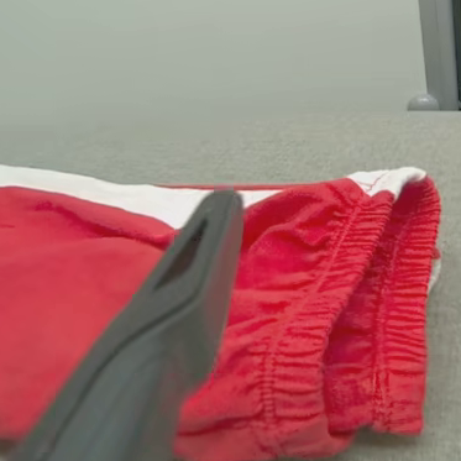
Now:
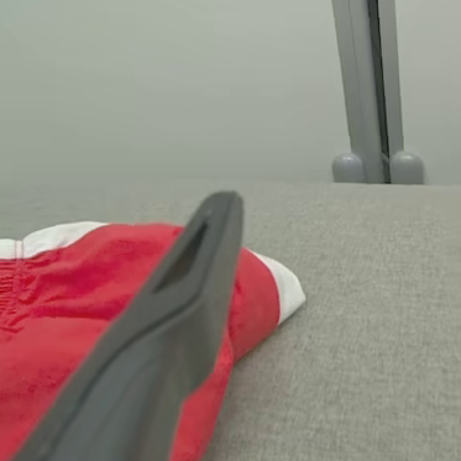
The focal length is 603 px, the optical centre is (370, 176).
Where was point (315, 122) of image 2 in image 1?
[390, 63]
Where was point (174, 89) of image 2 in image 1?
[248, 32]
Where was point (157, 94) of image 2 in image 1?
[230, 37]
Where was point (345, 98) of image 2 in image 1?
[421, 36]
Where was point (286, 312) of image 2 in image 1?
hidden
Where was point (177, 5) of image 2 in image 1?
out of view
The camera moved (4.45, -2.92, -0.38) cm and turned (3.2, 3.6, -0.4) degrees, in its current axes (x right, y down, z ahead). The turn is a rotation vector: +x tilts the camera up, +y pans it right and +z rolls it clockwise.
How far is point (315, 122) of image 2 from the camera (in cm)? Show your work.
In image 1: (390, 63)
Lens distortion: small
With the camera's turn undone = (390, 63) rotated by (-3.2, -3.6, 0.4) degrees = (353, 98)
Shift in x = 353 - 315 = 38 px
Pixels from centre = 353 - 370 = -17 px
Depth = (focal length * move right - pixels from centre * move ahead) / shift = (603 * 4.45 - (-17) * (-0.38)) / 38 = (2683.35 - 6.46) / 38 = 2676.89 / 38 = 70.4 cm
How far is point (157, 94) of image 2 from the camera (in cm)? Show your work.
In image 1: (230, 37)
Lens distortion: small
With the camera's turn undone = (230, 37) rotated by (-3.2, -3.6, 0.4) degrees = (192, 69)
Shift in x = 192 - 157 = 35 px
Pixels from centre = 192 - 370 = -178 px
Depth = (focal length * move right - pixels from centre * move ahead) / shift = (603 * 4.45 - (-178) * (-0.38)) / 35 = (2683.35 - 67.64) / 35 = 2615.71 / 35 = 74.7 cm
